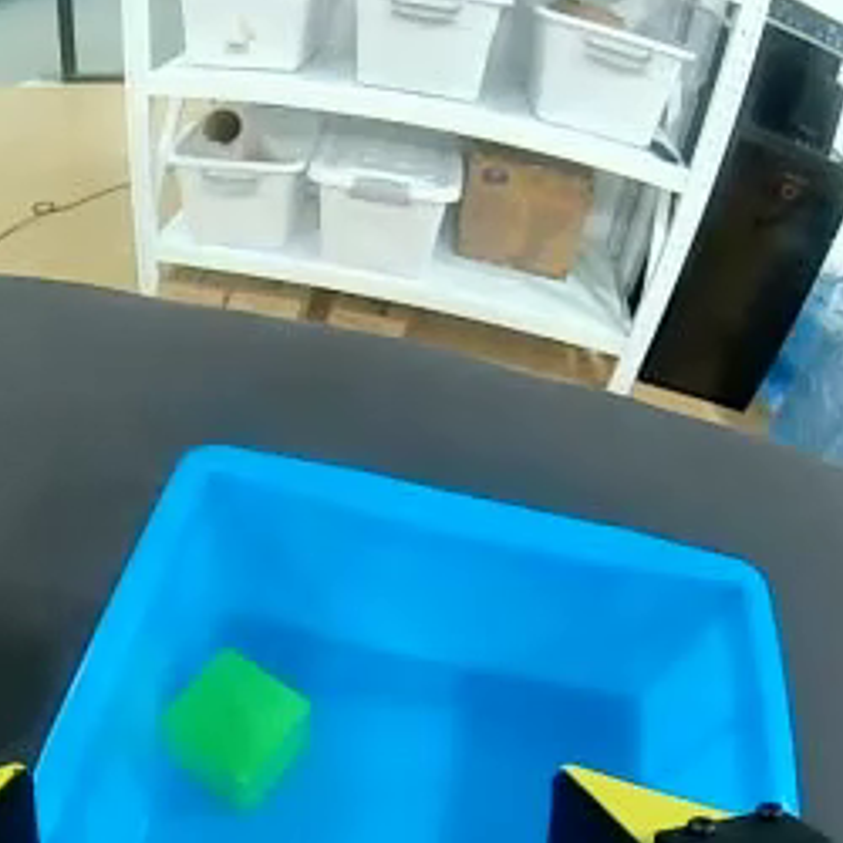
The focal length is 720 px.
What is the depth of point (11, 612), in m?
0.235
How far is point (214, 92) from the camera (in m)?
1.145
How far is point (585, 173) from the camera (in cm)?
123.7
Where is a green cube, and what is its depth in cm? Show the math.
Pixel: (234, 730)
Opposite edges: (196, 777), (274, 680)
Span in the image = √((274 - 196)² + (777 - 680)²) = 124 px
Real span ≈ 3.4 cm
Distance from the camera = focal length · real span / span in the image = 720 · 3.4 / 124 = 19.7 cm
